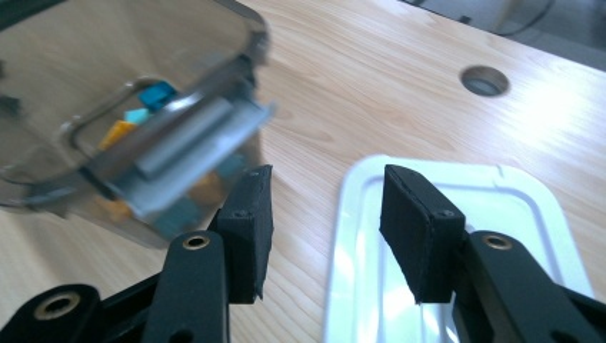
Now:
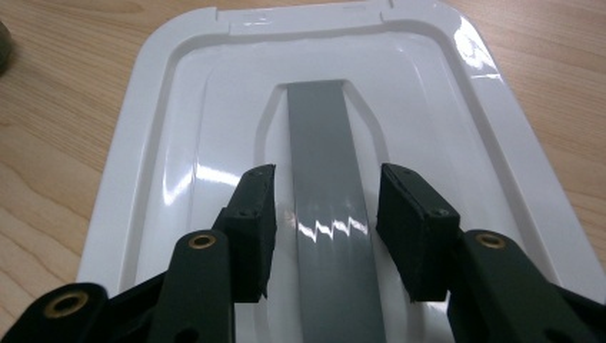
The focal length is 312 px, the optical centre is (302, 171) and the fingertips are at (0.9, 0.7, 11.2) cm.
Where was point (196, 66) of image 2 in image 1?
[377, 192]
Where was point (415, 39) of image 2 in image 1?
[515, 200]
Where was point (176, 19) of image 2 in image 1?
[365, 159]
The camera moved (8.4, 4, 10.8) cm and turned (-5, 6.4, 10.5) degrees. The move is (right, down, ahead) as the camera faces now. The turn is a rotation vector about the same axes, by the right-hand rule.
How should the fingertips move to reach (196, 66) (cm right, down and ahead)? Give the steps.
Match in image 1: (377, 192)
Lens distortion: small
Without the rotation = (377, 192) rotated by (5, -6.4, -10.5) degrees = (341, 154)
Shift in x = 341 − 196 = 145 px
Pixels from centre = 341 − 302 = 39 px
Depth = (focal length × move right − pixels from centre × move ahead) / shift = (312 × 8.4 − 39 × 10.8) / 145 = (2620.8 − 421.2) / 145 = 2199.6 / 145 = 15.2 cm
Right of the camera = (x − centre x) × depth / focal length = (196 − 302) × 15.2 / 312 = -5.2 cm
Down from the camera = (y − centre y) × depth / focal length = (66 − 171) × 15.2 / 312 = -5.1 cm
Offset = (right, down, depth) − fingertips = (-5.2, -5.1, 15.2) − (0.9, 0.7, 11.2) = (-6.1, -5.8, 4.0) cm
Would closing now pinch that exact spot? no
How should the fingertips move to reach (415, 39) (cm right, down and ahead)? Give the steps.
Match in image 1: (515, 200)
Lens distortion: small
Without the rotation = (515, 200) rotated by (5, -6.4, -10.5) degrees = (467, 138)
Shift in y = 138 − 39 = 99 px
Pixels from centre = 138 − 171 = -33 px
Depth = (focal length × move down − pixels from centre × move ahead) / shift = (312 × 4 − (-33) × 10.8) / 99 = (1248 − (-356.4)) / 99 = 1604.4 / 99 = 16.2 cm
Right of the camera = (x − centre x) × depth / focal length = (415 − 302) × 16.2 / 312 = 5.9 cm
Down from the camera = (y − centre y) × depth / focal length = (39 − 171) × 16.2 / 312 = -6.9 cm
Offset = (right, down, depth) − fingertips = (5.9, -6.9, 16.2) − (0.9, 0.7, 11.2) = (5.0, -7.6, 5.0) cm
Would closing now pinch that exact spot? no
